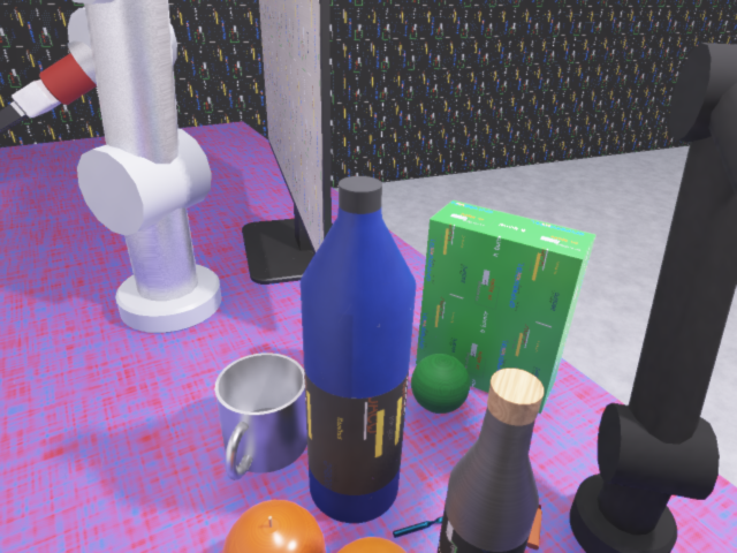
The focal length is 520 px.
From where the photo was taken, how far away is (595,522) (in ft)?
1.475

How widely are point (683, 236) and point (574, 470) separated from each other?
28.3 centimetres

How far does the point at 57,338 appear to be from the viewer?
699mm

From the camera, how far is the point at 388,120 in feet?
9.382

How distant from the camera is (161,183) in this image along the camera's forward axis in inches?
24.72

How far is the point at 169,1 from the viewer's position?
2219 mm

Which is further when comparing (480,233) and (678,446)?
(480,233)

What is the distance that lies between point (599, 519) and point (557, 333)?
17.7cm

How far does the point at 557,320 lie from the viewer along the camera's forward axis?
1.776ft

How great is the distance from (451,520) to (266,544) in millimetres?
138

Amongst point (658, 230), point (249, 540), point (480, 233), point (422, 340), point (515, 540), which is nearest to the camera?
point (515, 540)

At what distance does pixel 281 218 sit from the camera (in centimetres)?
104.3

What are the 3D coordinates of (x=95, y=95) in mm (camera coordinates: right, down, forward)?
(-1189, -789, 2282)

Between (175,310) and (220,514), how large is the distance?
0.304 m

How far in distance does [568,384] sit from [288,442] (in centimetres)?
35.3

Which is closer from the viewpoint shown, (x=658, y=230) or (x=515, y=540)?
(x=515, y=540)

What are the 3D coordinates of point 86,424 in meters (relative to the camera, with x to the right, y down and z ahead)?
(-0.307, 0.161, 0.573)

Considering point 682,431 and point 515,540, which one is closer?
point 515,540

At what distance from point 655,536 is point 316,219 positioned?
18.47 inches

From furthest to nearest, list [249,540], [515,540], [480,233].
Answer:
[480,233] > [249,540] > [515,540]

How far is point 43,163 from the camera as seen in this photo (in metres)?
1.277

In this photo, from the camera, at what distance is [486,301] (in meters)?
0.576

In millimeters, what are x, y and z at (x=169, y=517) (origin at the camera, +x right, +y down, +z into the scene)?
(-182, 221, 480)
